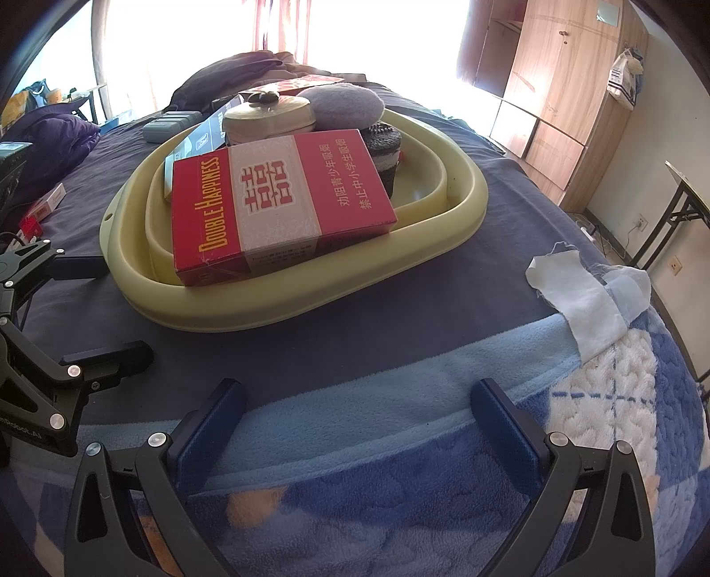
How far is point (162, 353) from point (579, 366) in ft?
0.845

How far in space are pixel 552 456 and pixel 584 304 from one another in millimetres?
151

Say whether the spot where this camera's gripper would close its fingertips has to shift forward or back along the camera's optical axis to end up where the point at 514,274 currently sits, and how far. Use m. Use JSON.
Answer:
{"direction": "forward", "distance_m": 0.048}

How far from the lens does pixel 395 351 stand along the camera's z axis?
0.455 feet

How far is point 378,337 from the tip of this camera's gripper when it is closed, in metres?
0.023

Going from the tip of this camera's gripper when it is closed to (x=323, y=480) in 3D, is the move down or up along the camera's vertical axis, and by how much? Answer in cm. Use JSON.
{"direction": "down", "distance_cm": 4.0}

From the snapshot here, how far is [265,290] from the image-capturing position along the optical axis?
0.338 feet

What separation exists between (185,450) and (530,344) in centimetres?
17.9

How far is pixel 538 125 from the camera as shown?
107.1 cm

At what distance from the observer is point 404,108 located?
37.0 cm

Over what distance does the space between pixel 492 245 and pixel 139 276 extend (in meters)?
0.233

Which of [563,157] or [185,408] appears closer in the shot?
[185,408]

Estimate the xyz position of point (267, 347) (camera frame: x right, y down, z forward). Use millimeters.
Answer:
(-47, 25, 137)

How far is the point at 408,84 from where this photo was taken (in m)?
1.551

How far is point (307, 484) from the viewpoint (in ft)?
0.311

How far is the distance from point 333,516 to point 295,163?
155 mm

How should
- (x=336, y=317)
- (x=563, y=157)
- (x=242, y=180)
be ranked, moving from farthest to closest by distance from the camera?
(x=563, y=157) → (x=336, y=317) → (x=242, y=180)

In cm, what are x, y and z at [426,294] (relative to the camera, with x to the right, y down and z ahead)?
(4.1, -0.3, 16.1)

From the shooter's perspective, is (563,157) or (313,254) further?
(563,157)

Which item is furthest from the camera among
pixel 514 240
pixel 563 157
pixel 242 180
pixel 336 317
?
pixel 563 157

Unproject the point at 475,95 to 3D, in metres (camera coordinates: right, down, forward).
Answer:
(0.820, -1.410, 1.364)

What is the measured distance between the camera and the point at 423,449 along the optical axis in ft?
0.355

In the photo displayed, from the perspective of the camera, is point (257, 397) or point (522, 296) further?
point (522, 296)

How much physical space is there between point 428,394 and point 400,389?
1.5 centimetres

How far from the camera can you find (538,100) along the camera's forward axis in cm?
97.5

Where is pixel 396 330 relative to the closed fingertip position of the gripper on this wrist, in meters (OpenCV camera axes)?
(0.020, -0.020, 0.017)

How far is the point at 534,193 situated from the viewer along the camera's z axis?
0.795 feet
